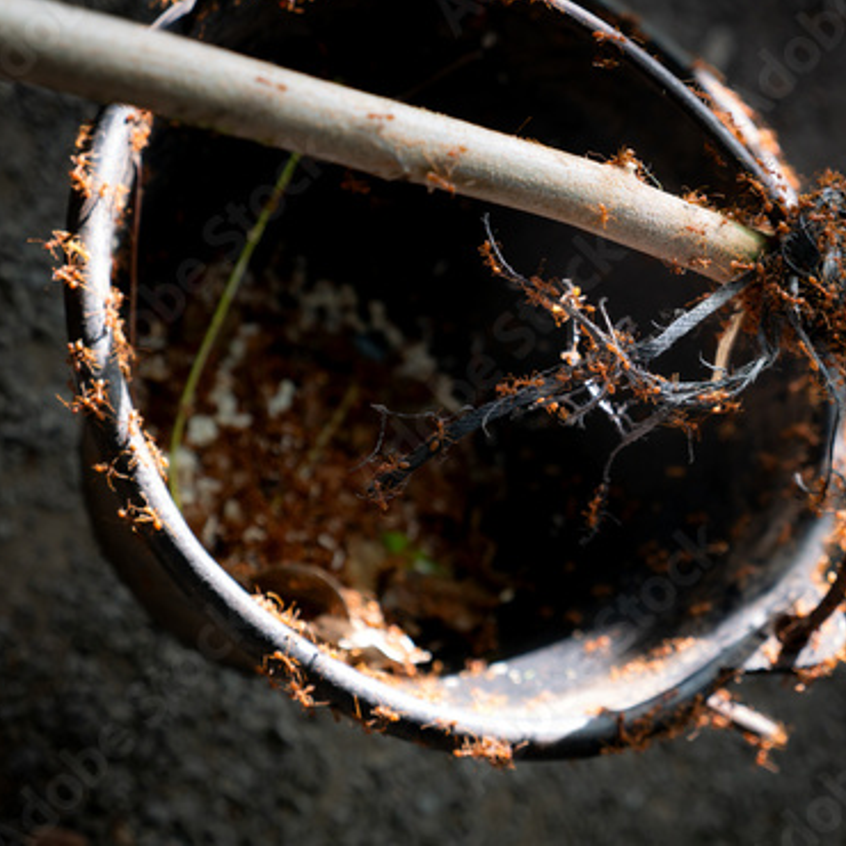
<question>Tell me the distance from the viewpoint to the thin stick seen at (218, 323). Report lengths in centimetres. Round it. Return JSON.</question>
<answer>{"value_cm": 41}</answer>
